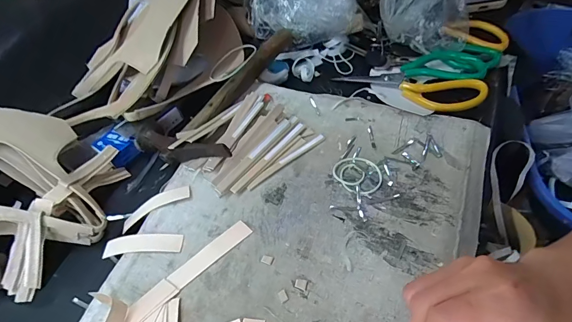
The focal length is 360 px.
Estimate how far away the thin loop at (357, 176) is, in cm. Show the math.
Opposite edges: (331, 175), (383, 175)
True size ≈ 5.4 cm
Size in pixels = 383 − 331 = 52 px
Depth = focal length × true size / size in pixels = 360 × 5.4 / 52 = 37.4 cm
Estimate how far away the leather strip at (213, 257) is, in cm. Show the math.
Opposite edges: (172, 284), (247, 225)
True size ≈ 9.0 cm
Size in pixels = √((247 − 172)² + (284 − 225)²) = 95 px
Depth = focal length × true size / size in pixels = 360 × 9.0 / 95 = 34.1 cm
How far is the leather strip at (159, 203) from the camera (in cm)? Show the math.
Opposite edges: (124, 224), (190, 187)
True size ≈ 7.9 cm
Size in pixels = √((190 − 124)² + (224 − 187)²) = 76 px
Depth = focal length × true size / size in pixels = 360 × 7.9 / 76 = 37.4 cm
